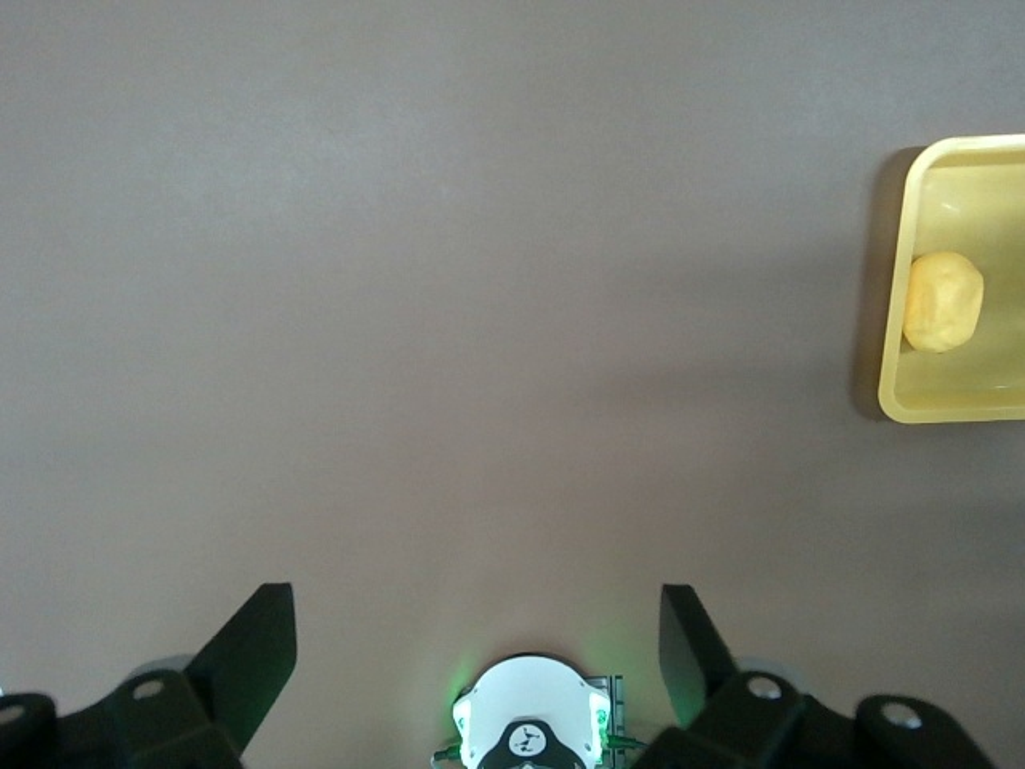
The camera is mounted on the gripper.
- What's the distance from my viewpoint to the potato? Give it in cm.
= 55.0
- Okay, and how long is the potato? Give it in cm.
= 9.2
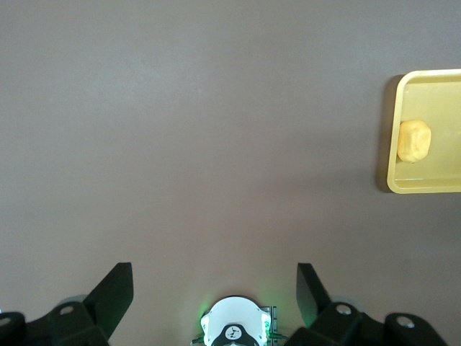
- What's the distance from my viewpoint to the tray? Give it in cm.
= 62.6
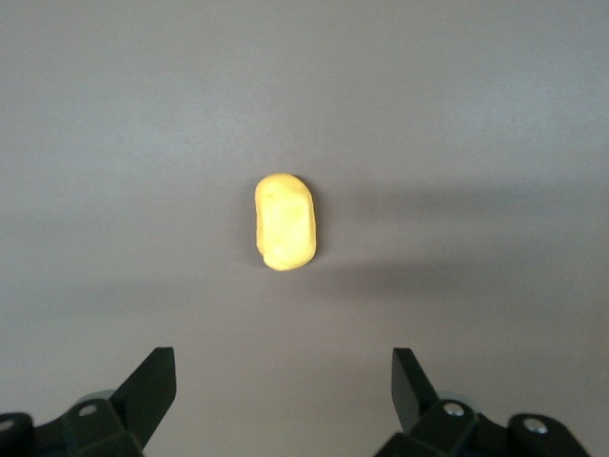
- What's the distance from my viewpoint to the potato? Give it in cm.
= 33.1
